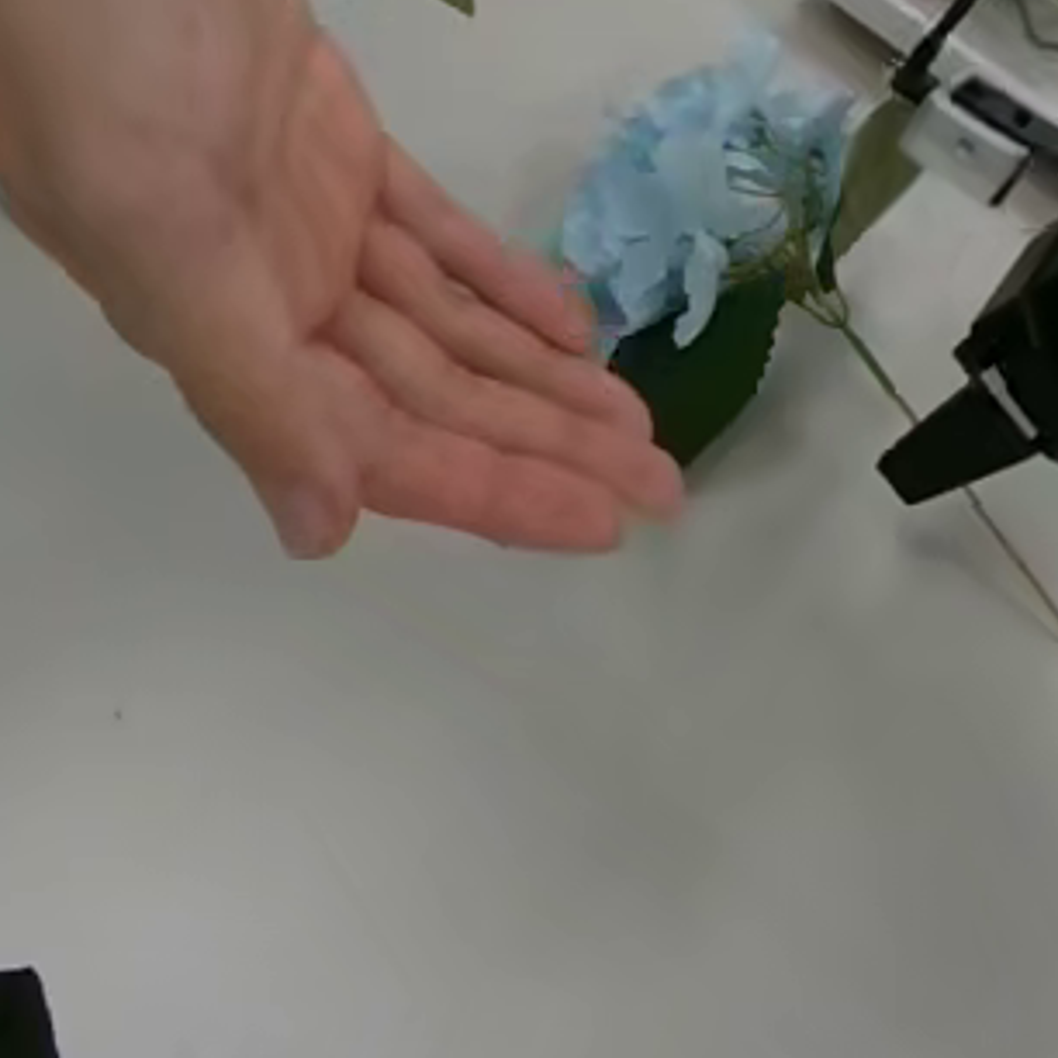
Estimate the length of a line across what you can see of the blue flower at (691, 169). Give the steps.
Physical span ≈ 7.4 cm
Opposite edges: (643, 103), (759, 262)
Span in the image = √((759 - 643)² + (262 - 103)²) = 197 px
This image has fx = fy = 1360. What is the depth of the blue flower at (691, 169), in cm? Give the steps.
Distance from the camera = focal length · physical span / span in the image = 1360 · 7.4 / 197 = 51.1 cm
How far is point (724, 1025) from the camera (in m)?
0.389
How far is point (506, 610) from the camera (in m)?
0.442
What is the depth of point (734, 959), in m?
0.403
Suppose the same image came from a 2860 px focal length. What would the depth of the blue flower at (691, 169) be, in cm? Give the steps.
Distance from the camera = focal length · physical span / span in the image = 2860 · 7.4 / 197 = 107.4 cm
